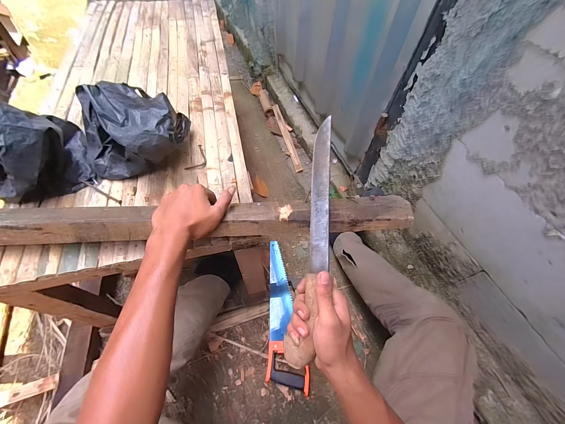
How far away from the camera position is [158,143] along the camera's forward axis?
0.434m

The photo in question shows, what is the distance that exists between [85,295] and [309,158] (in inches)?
36.89

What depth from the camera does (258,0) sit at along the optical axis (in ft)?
4.387

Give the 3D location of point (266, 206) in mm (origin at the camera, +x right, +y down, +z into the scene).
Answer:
(-29, -10, 434)

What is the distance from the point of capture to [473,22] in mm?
463

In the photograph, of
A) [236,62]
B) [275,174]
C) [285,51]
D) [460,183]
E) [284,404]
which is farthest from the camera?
[236,62]

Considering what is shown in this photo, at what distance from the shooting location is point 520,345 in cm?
59.2

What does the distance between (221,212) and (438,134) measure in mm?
557

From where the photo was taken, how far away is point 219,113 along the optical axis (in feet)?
2.069

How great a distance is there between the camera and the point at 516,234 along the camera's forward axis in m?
0.519

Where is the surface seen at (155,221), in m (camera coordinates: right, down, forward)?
(-0.187, 0.014, 0.363)

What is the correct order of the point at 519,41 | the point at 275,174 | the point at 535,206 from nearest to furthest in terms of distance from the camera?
the point at 519,41
the point at 535,206
the point at 275,174

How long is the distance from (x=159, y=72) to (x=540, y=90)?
880 millimetres

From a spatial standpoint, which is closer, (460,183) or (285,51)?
(460,183)

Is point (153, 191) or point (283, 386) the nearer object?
point (153, 191)

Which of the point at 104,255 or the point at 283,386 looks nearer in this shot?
the point at 104,255

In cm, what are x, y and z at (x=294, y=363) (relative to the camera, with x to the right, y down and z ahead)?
(1.6, 20.6, 33.5)

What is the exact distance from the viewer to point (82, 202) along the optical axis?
18.68 inches

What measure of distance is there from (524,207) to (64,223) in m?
0.825

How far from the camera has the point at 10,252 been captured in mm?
415

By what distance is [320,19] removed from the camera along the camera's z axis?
2.843ft

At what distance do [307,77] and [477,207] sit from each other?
87.5cm

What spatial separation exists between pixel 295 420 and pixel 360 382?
19.92 inches
